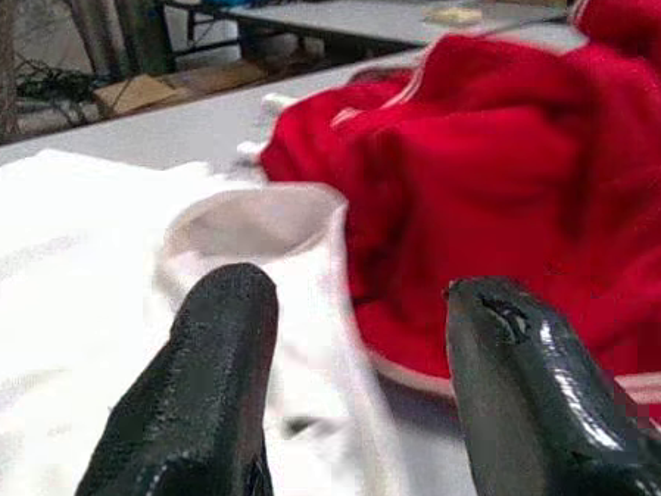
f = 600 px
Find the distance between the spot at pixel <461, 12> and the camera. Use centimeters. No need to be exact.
101 cm
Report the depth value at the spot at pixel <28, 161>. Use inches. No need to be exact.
18 in
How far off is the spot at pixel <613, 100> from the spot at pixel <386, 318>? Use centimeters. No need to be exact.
13 cm
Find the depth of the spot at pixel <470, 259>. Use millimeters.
260 mm
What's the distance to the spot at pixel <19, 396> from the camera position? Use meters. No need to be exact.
0.24 m
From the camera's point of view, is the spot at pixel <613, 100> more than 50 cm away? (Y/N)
N
